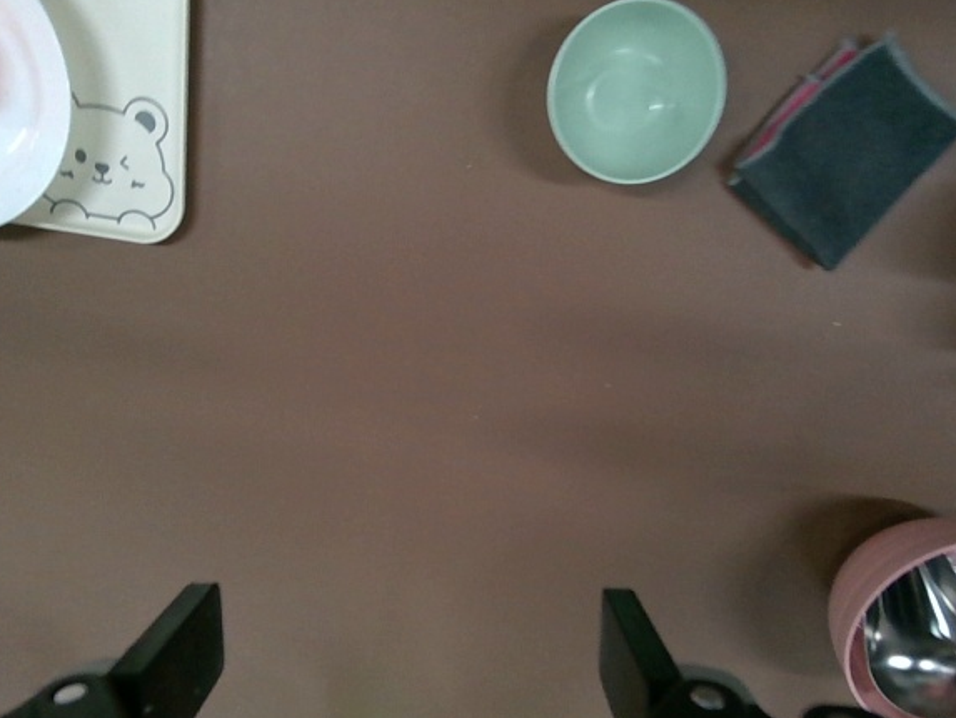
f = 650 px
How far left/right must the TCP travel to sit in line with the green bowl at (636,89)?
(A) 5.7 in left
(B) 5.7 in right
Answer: B
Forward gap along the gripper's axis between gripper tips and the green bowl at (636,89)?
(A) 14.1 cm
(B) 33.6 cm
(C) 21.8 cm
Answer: B
